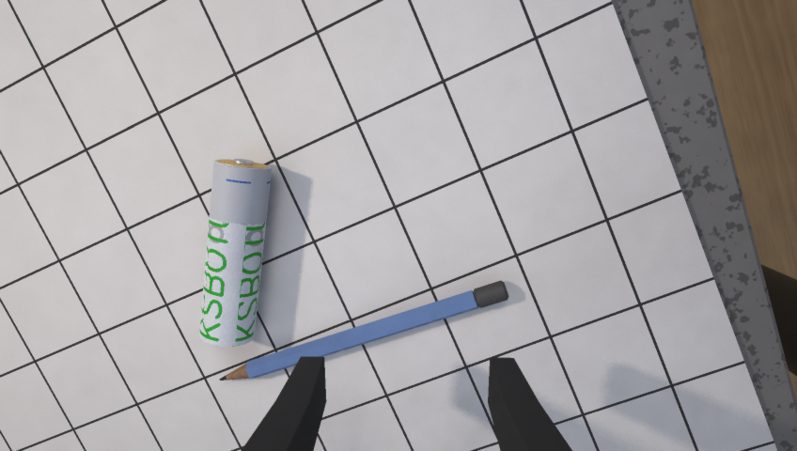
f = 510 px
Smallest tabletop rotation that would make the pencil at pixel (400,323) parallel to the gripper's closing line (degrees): 20 degrees
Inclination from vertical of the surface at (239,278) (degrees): 54 degrees
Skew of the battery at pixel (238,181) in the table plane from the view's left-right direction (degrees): 81 degrees
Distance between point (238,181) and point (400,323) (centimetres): 8.1 cm
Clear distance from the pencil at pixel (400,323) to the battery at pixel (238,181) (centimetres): 1.1 cm
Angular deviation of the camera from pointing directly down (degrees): 12 degrees
